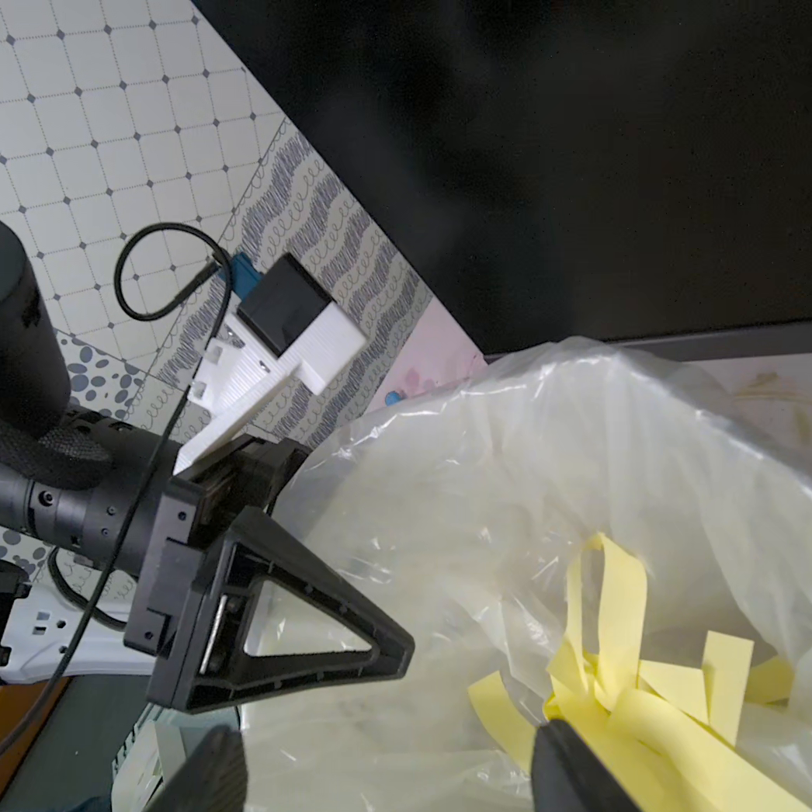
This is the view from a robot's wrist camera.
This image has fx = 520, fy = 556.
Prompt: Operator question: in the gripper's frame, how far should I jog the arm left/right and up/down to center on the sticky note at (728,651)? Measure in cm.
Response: Right by 12.9cm, down by 6.0cm.

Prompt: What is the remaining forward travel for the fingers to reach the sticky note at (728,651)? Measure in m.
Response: 0.083m.

